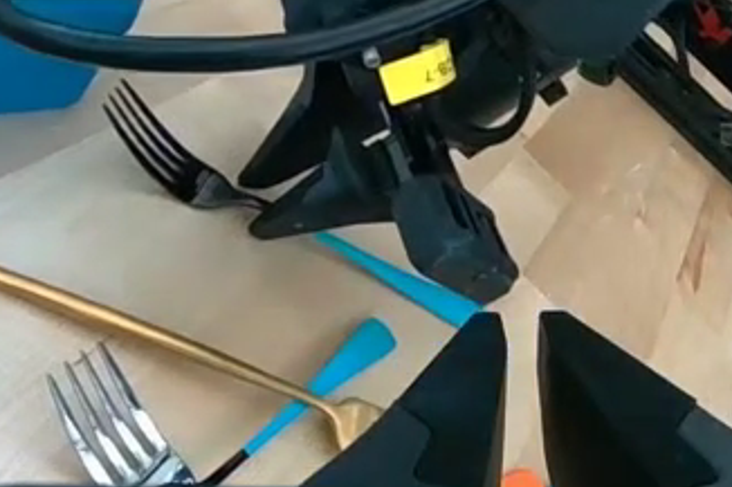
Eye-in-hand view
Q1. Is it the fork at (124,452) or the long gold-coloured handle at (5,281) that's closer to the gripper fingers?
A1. The fork.

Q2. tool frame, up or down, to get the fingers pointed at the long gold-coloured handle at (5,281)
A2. Down.

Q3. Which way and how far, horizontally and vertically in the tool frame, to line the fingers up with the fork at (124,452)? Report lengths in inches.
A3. 4.7 inches to the left and 4.0 inches down.

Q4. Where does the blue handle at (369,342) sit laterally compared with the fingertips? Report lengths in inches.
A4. 1.8 inches to the left.

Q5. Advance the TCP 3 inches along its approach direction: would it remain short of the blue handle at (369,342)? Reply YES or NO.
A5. YES.

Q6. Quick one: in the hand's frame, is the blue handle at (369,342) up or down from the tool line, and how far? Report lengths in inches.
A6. 4.2 inches down.

